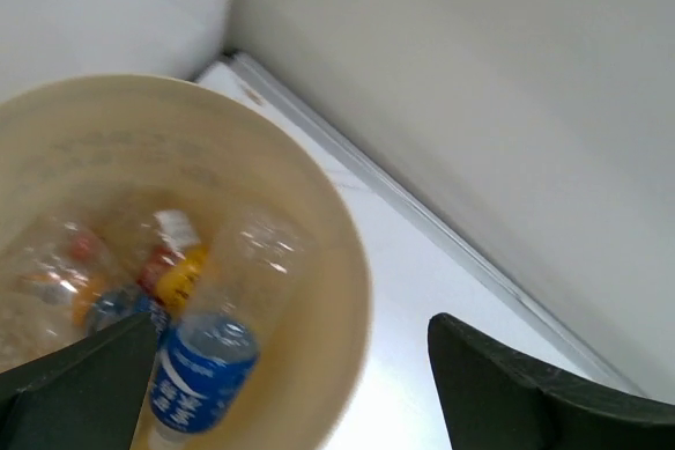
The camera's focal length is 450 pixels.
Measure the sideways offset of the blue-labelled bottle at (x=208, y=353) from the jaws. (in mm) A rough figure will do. 59 mm left to line up with the blue-labelled bottle at (x=208, y=353).
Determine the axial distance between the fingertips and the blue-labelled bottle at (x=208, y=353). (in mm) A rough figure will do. Approx. 64 mm.
